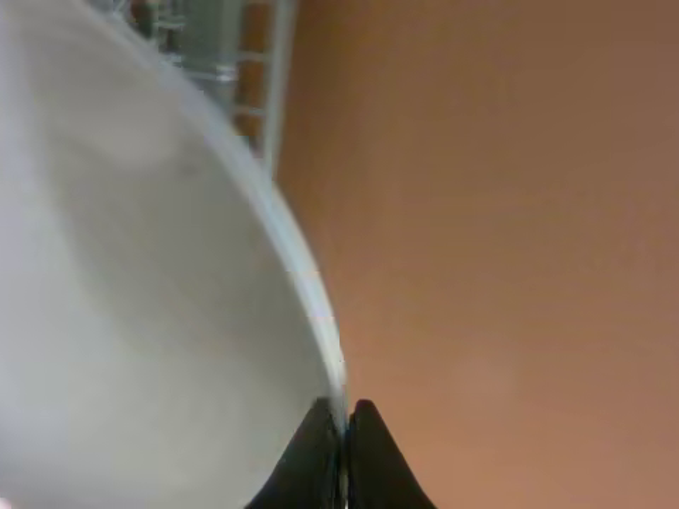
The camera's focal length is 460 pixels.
Quick one: point (249, 71) or point (227, 463), which is farther out from the camera? Answer: point (249, 71)
Please report how much more distance separates the camera from point (3, 364) than from point (130, 115). Use cm. Answer: 2.9 centimeters
What's the camera's distance to point (98, 232) (cm)? Answer: 13.9 centimeters
depth of the pale plate located at (55, 242)
Use cm. Answer: 14.3 centimeters
In this picture, how far from the camera is point (106, 168) (cm)? Answer: 13.0 centimeters
